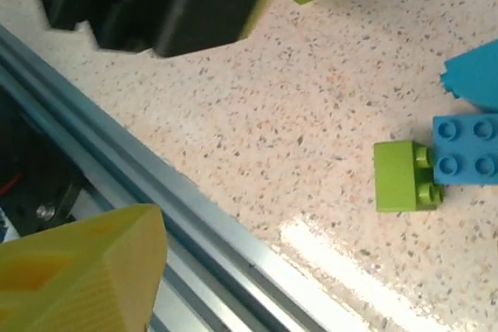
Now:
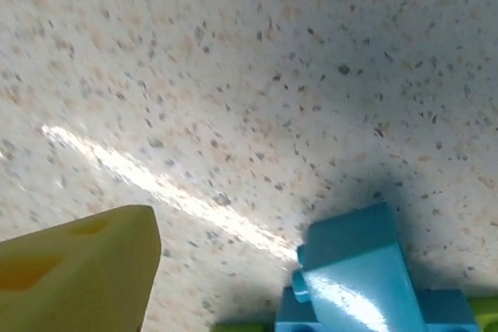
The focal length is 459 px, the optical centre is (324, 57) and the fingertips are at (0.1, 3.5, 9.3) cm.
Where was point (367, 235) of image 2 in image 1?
[488, 51]
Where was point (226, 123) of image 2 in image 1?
[406, 20]
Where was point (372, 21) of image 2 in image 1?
out of view
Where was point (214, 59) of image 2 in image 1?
out of view
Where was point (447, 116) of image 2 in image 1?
out of view
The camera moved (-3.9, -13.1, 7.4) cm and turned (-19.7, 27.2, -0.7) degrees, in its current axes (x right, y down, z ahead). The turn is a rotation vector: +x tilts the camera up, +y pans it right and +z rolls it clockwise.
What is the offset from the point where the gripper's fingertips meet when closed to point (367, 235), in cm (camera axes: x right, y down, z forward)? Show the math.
Match in image 1: (488, 51)
Lens distortion: small
Without the rotation = (488, 51) rotated by (19.7, -27.2, 0.7) degrees = (265, -112)
Parallax in y = -112 − 235 = -347 px
Pixels from centre = -112 − 57 = -169 px
Depth = (focal length × move down − pixels from centre × move ahead) ÷ parallax = (459 × (-13.1) − (-169) × 7.4) ÷ (-347) = (-6012.9 − (-1250.6)) ÷ (-347) = -4762.3 ÷ (-347) = 13.7 cm
Right of the camera = (x − centre x) × depth ÷ focal length = (367 − 324) × 13.7 ÷ 459 = 1.3 cm
Down from the camera = (y − centre y) × depth ÷ focal length = (235 − 57) × 13.7 ÷ 459 = 5.3 cm
From the fingertips = (right, down, depth) − fingertips = (1.3, 5.3, 13.7) − (0.1, 3.5, 9.3) = (1.2, 1.8, 4.4) cm
Would closing now pinch that exact spot? no
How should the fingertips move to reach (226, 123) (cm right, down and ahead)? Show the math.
Match in image 1: (406, 20)
Lens distortion: small
Without the rotation = (406, 20) rotated by (19.7, -27.2, 0.7) degrees = (179, -158)
Parallax in y = -158 − 123 = -281 px
Pixels from centre = -158 − 57 = -215 px
Depth = (focal length × move down − pixels from centre × move ahead) ÷ parallax = (459 × (-13.1) − (-215) × 7.4) ÷ (-281) = (-6012.9 − (-1591)) ÷ (-281) = -4421.9 ÷ (-281) = 15.7 cm
Right of the camera = (x − centre x) × depth ÷ focal length = (226 − 324) × 15.7 ÷ 459 = -3.4 cm
Down from the camera = (y − centre y) × depth ÷ focal length = (123 − 57) × 15.7 ÷ 459 = 2.3 cm
From the fingertips = (right, down, depth) − fingertips = (-3.4, 2.3, 15.7) − (0.1, 3.5, 9.3) = (-3.5, -1.2, 6.4) cm
Would closing now pinch that exact spot? no
